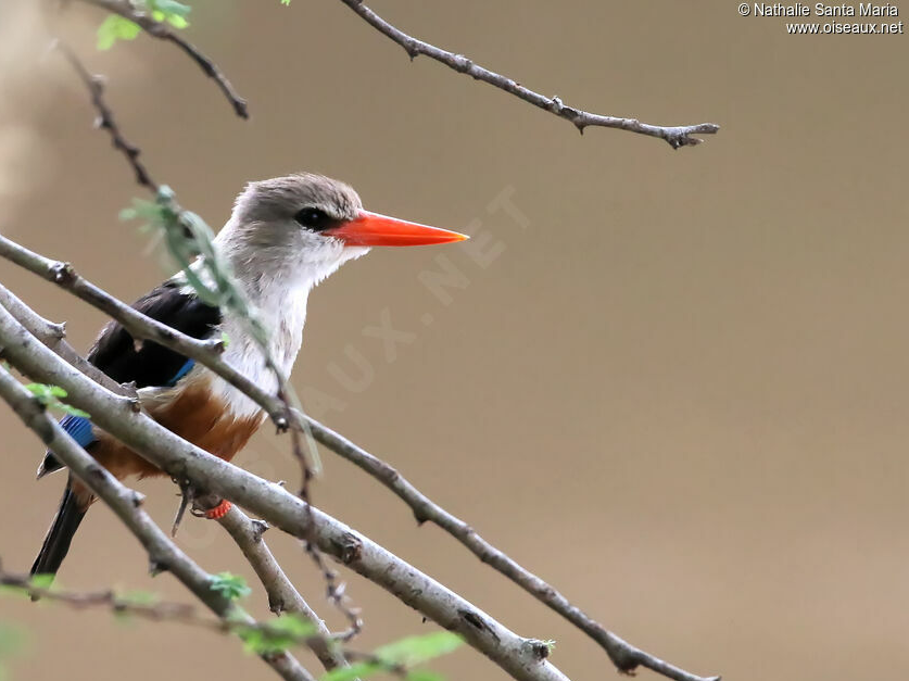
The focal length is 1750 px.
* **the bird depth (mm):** 636
